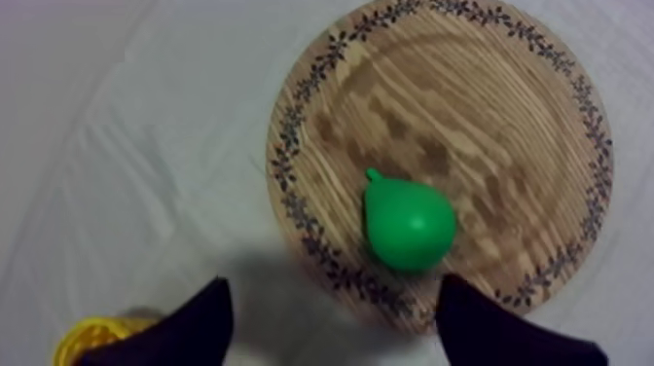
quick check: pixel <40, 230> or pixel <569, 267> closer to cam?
pixel <569, 267>
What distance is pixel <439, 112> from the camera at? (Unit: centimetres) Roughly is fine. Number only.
34
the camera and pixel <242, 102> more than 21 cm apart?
Yes.
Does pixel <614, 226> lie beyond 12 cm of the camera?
Yes.
